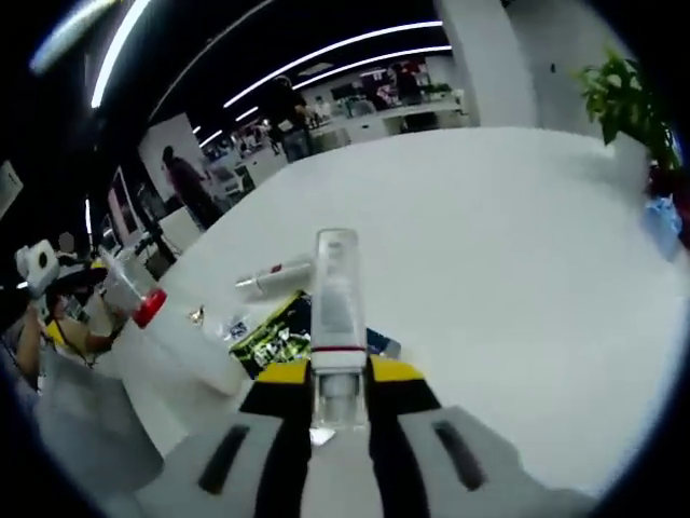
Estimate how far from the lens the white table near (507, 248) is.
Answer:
approx. 21.4 centimetres
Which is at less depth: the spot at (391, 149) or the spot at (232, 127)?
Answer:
the spot at (391, 149)
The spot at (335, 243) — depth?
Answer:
approx. 14.4 centimetres
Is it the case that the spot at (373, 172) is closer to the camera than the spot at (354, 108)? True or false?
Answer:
true
